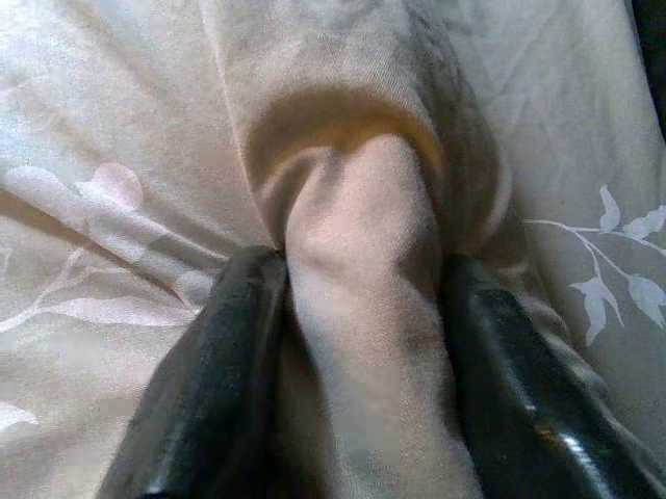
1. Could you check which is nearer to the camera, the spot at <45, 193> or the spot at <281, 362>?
spot at <281, 362>
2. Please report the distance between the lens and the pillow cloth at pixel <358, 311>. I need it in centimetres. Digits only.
7.2
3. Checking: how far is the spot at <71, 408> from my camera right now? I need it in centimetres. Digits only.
8.7
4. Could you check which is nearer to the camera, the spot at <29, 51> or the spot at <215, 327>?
spot at <215, 327>
